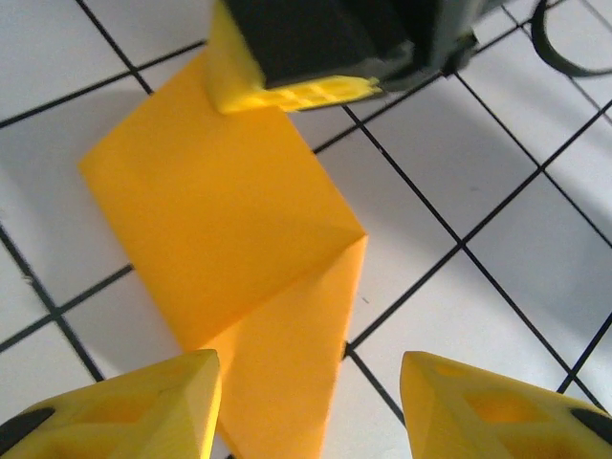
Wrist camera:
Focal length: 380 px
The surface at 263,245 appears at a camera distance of 15.4 centimeters.
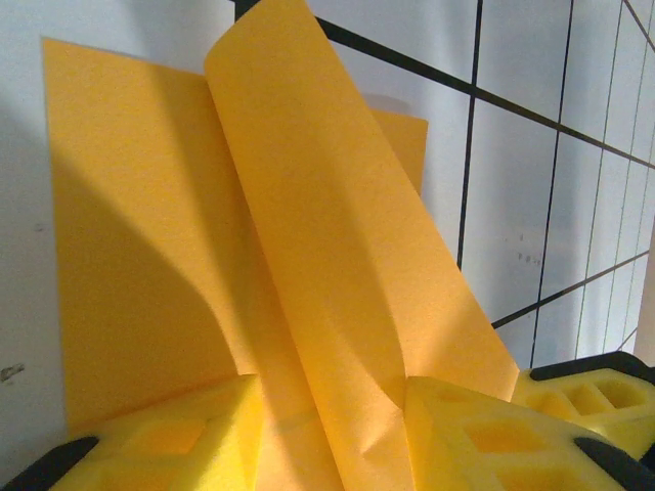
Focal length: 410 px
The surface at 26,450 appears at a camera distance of 6.6 centimeters.
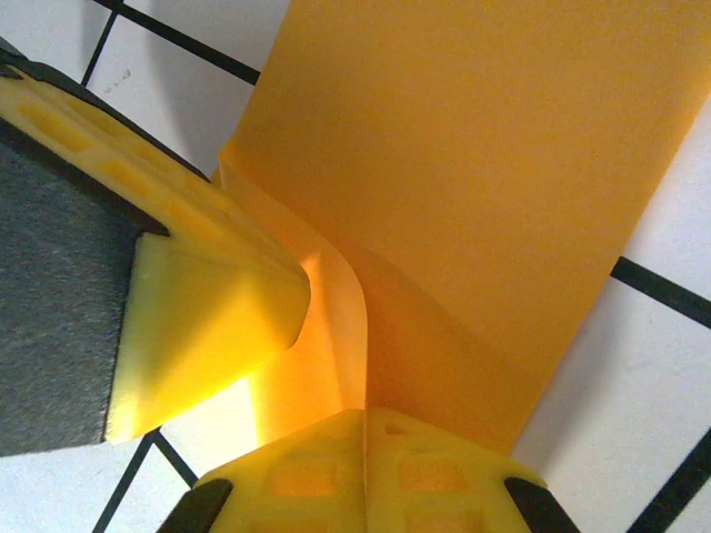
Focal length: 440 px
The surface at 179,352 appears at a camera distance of 6.7 centimeters.
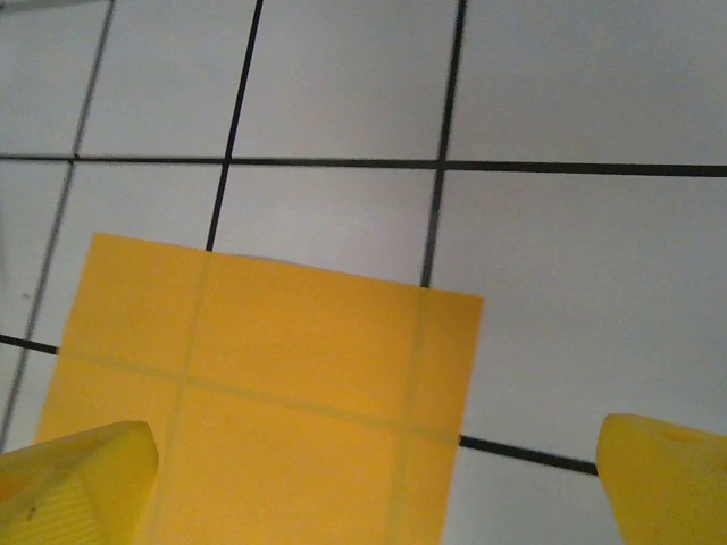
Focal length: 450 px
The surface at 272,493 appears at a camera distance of 17.2 centimeters.
